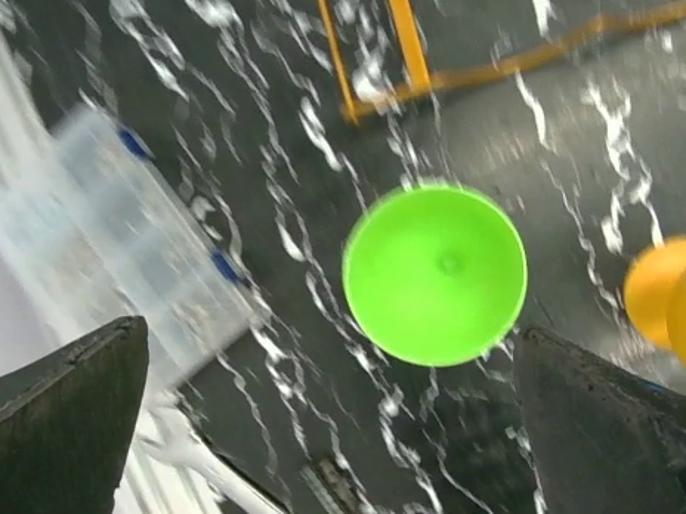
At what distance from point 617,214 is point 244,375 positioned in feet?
0.963

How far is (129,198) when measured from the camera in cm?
46.6

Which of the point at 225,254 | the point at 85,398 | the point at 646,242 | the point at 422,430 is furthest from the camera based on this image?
the point at 225,254

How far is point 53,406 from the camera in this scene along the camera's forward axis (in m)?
0.099

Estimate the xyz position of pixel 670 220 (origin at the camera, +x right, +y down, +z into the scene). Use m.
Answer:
(0.216, -0.024, 0.422)

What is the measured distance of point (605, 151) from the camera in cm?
43.0

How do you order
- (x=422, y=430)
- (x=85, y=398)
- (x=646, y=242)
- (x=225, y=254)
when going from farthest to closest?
1. (x=225, y=254)
2. (x=422, y=430)
3. (x=646, y=242)
4. (x=85, y=398)

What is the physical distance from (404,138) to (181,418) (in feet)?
0.905

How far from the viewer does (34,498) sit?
0.305 feet

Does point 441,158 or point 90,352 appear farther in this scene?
point 441,158

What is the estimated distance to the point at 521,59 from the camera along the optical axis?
17.36 inches

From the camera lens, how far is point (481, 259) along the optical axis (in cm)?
30.2

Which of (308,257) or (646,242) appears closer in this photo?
(646,242)

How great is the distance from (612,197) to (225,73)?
0.973ft

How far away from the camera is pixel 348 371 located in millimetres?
475

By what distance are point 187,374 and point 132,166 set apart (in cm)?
15.8

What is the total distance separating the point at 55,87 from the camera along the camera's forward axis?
52.5 centimetres

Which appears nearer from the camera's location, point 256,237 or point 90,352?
point 90,352

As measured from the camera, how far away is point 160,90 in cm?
50.4

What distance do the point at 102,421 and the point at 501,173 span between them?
0.372 metres

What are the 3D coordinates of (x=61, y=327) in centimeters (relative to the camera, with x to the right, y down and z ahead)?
(-21.4, 5.3, 48.3)

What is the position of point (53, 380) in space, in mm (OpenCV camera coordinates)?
(-46, 20, 102)

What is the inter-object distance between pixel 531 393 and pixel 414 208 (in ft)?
0.573
